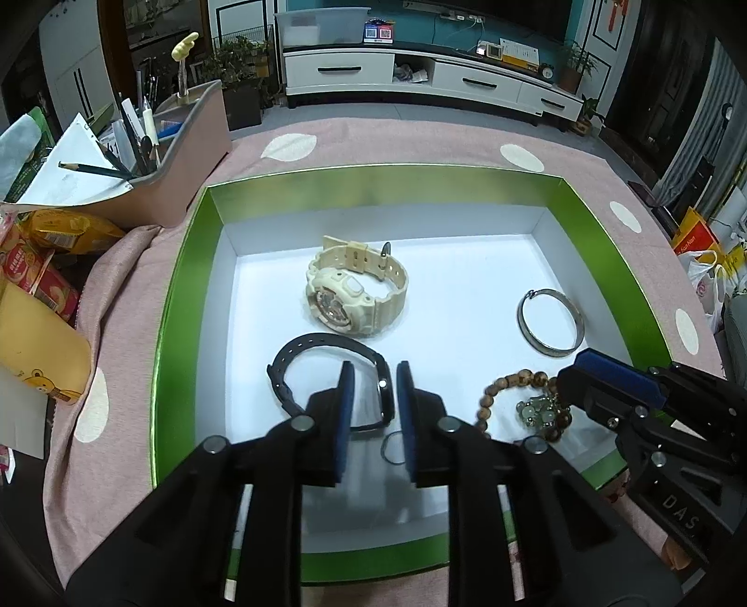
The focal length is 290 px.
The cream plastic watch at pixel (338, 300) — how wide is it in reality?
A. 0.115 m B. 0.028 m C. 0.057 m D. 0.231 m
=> C. 0.057 m
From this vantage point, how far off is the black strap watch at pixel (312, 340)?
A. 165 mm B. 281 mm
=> A. 165 mm
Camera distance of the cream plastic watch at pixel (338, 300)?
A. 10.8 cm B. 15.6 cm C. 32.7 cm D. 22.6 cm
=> B. 15.6 cm
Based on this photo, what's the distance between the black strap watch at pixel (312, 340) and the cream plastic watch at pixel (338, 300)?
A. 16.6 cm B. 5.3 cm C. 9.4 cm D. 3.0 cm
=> D. 3.0 cm
